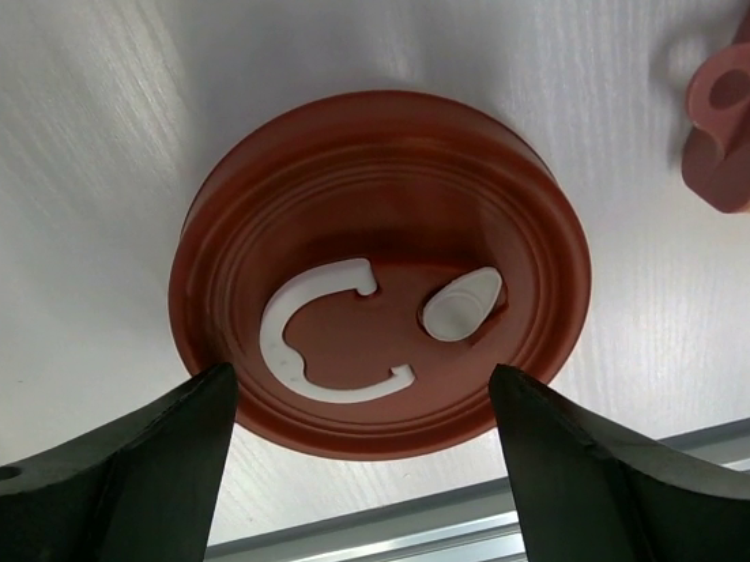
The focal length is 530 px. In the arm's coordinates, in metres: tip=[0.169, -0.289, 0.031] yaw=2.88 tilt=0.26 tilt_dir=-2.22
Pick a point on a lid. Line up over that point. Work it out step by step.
Lid: at (747, 93)
Where the gripper would land: (365, 366)
Offset right in the picture ≈ 0.084 m
Offset up in the picture ≈ 0.075 m
Picture right, in the arm's axes = (cos(yaw), sin(yaw)) = (cos(2.88), sin(2.88)) = (-0.966, 0.259)
Picture up, in the arm's axes = (-sin(yaw), cos(yaw)) = (-0.259, -0.966)
Move = offset right × picture right + offset up × picture up = 0.084 × (-0.966, 0.259) + 0.075 × (-0.259, -0.966) = (-0.101, -0.051) m
Target = tip + move = (0.169, -0.289) + (-0.101, -0.051) = (0.068, -0.340) m
Length of the move = √((-0.101)² + (-0.051)²) = 0.113 m
Lined up before the move (within 0.02 m)? 0.113 ≥ 0.02, so no
